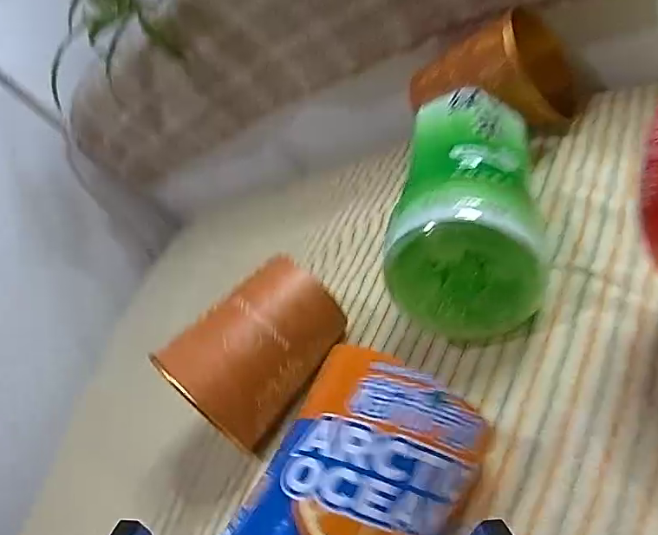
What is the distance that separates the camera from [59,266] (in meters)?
0.56

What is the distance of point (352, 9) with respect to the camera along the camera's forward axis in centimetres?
32.4

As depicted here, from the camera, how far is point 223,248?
0.47m

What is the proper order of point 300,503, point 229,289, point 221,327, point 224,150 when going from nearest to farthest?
1. point 300,503
2. point 221,327
3. point 229,289
4. point 224,150

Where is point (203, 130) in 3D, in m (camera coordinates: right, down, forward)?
(-0.115, -0.132, 0.482)

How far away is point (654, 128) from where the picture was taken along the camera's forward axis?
127 mm

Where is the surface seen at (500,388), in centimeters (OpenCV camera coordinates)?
(6.6, 4.4, 19.4)

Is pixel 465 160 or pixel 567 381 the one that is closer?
pixel 567 381

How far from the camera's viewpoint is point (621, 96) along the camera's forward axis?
267mm

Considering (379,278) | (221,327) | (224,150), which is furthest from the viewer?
(224,150)

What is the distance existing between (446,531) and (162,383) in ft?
0.89

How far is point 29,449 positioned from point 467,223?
0.54m

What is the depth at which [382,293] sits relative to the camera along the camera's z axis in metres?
0.28

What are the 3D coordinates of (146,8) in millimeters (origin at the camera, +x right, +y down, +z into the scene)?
(-142, -218, 381)

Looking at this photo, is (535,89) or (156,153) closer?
(535,89)

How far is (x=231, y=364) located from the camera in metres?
0.23

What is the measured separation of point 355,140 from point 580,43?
199 millimetres

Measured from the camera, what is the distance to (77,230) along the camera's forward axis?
57.6 centimetres

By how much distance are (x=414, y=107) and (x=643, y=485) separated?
243 mm

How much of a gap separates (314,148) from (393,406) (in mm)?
333

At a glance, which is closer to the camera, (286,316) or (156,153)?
(286,316)

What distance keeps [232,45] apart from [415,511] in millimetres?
360

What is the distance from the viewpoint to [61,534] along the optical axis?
341 mm
